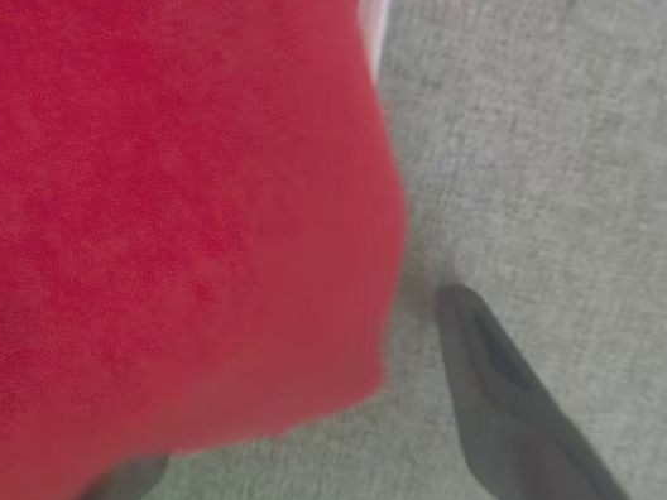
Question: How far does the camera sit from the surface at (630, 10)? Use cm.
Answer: 9.9 centimeters

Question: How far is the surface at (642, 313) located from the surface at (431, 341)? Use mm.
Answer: 40 millimeters

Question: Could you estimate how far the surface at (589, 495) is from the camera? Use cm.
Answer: 6.4 centimeters

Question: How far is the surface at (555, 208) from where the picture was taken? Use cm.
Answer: 10.3 centimeters

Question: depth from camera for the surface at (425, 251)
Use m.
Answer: 0.100 meters

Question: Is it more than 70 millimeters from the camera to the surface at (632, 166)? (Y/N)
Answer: Y

